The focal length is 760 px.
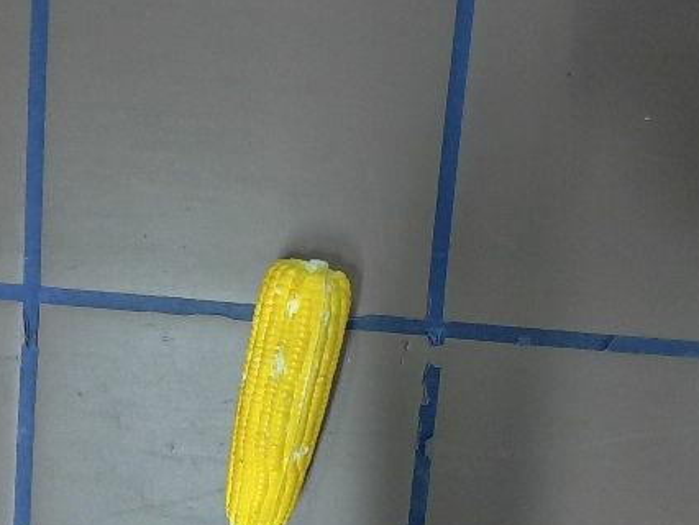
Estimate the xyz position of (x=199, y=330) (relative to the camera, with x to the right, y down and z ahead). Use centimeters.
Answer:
(-9.0, 4.1, 45.1)

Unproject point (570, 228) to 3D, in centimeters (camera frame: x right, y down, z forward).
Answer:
(12.8, -1.9, 44.7)

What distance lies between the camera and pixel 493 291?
0.450 m

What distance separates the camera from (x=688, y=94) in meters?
0.441

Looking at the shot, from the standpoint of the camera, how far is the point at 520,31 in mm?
437

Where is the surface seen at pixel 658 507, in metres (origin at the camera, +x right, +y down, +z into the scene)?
(0.188, 0.149, 0.461)

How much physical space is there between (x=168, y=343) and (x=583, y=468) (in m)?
0.261

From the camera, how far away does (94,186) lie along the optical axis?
17.44 inches

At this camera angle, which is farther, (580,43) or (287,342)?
(580,43)

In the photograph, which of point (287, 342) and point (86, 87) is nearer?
point (287, 342)

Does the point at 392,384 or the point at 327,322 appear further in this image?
the point at 392,384

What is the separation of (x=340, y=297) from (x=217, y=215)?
9.2 centimetres

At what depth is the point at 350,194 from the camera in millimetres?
445

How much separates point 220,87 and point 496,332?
0.215 m

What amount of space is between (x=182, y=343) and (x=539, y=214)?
0.223m

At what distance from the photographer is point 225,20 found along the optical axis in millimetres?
436

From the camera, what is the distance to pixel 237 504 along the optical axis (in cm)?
41.7

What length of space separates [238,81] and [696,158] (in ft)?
0.875

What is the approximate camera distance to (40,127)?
44.0cm

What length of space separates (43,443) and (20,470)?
0.022 m

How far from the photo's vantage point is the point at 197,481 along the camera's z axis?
1.505 feet
